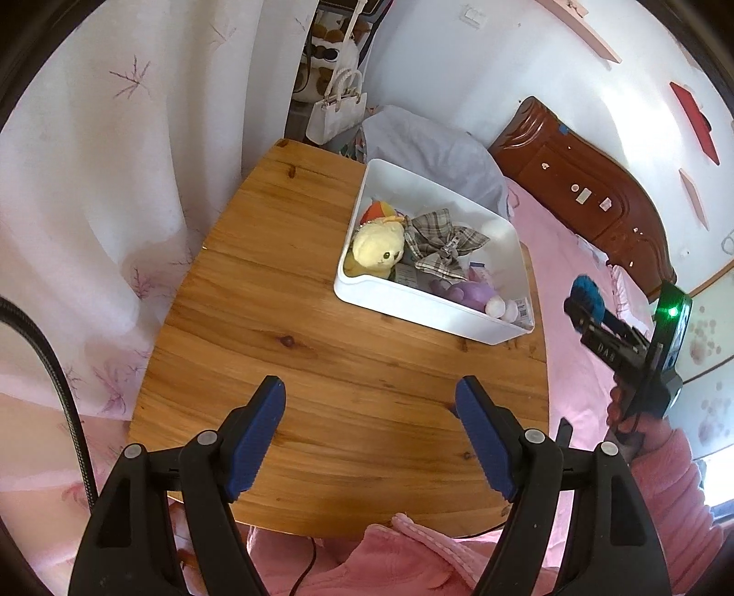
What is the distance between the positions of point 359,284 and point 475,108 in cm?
108.8

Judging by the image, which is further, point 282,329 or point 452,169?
point 452,169

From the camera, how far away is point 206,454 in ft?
0.212

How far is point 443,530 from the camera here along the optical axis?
28.8 cm

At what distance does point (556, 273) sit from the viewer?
0.830 meters

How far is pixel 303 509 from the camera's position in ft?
0.846

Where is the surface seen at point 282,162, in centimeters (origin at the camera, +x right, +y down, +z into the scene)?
(-16.4, -28.5, 48.1)

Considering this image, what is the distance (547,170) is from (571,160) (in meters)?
0.133

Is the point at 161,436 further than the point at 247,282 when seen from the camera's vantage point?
No

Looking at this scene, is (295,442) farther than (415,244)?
No

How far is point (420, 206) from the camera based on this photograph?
18.95 inches

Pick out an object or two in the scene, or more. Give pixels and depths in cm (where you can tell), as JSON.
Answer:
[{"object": "wooden table", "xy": [298, 321], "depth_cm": 36.0}, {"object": "yellow plush", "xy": [376, 248], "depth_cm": 35.1}, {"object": "white curtain", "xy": [115, 183]}, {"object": "plaid bow", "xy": [442, 248], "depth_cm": 41.0}, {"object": "purple plush", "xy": [472, 293], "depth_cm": 40.3}, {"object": "pouch", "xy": [590, 293]}]

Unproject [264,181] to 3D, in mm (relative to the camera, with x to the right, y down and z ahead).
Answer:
(-183, -226, 445)

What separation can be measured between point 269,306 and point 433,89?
1135 mm

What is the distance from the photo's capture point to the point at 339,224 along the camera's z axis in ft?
1.494

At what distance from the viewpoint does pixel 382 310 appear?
394mm

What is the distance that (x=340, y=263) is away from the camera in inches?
13.47

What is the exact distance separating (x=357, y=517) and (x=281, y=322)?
26.6 cm
